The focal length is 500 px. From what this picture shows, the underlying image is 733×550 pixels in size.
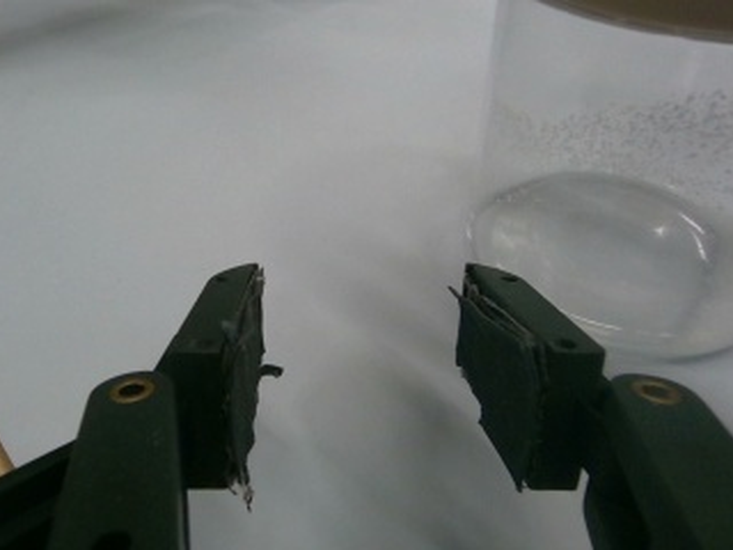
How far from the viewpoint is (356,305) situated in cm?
14.8

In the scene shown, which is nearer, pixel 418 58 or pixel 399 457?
pixel 399 457

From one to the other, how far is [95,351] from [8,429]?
29 mm

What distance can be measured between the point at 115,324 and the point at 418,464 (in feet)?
0.32

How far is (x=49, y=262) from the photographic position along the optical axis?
0.16 meters

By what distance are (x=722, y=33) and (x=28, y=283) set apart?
0.19 metres

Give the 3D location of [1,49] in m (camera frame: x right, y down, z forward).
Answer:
(-0.226, -0.140, 0.285)

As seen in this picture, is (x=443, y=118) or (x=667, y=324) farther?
(x=443, y=118)

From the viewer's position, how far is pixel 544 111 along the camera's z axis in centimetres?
10.1

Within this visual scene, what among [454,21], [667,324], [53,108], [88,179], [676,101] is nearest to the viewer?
[676,101]

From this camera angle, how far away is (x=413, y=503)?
111 mm

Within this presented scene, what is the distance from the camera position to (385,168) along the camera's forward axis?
7.55 inches

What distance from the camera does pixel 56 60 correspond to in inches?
10.65

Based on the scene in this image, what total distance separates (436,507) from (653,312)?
81 mm

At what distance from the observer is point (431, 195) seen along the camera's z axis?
0.592 ft

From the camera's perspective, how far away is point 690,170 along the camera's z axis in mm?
90

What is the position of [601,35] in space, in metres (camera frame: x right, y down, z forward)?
(0.038, -0.039, 0.084)
